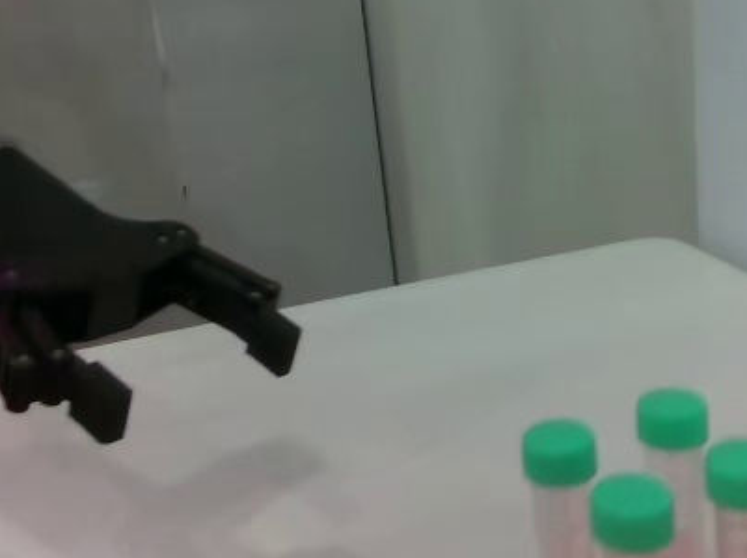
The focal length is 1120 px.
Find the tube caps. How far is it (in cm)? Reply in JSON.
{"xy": [675, 423], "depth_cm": 31.7}
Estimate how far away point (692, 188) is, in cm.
96.9
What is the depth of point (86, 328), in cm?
40.2
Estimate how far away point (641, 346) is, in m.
0.702
